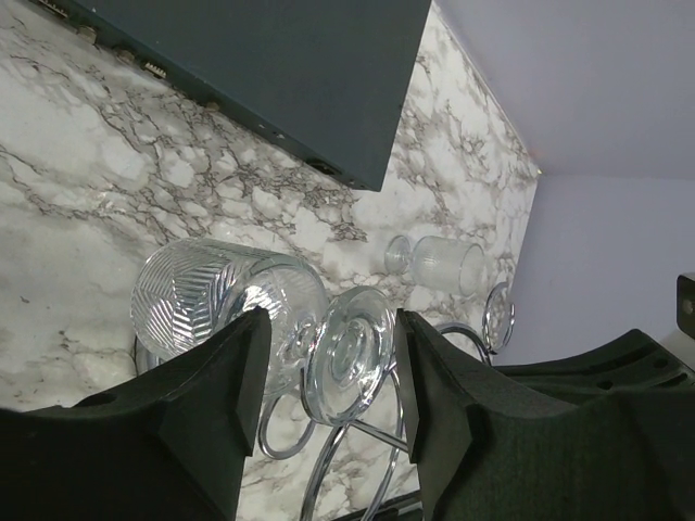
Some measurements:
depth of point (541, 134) 0.839 m or so.
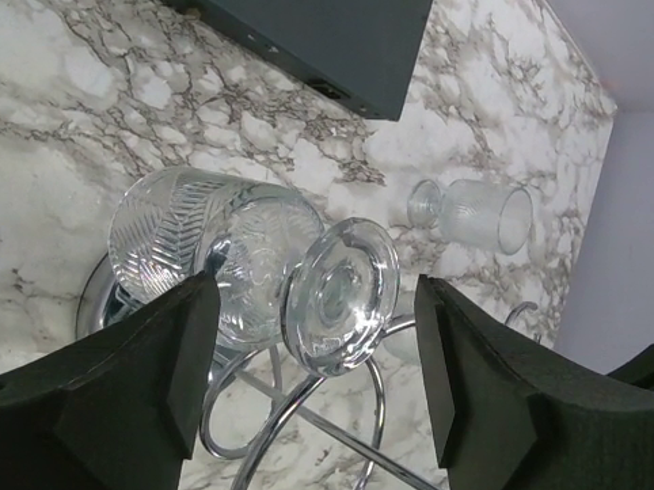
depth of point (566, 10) 0.716 m or so.
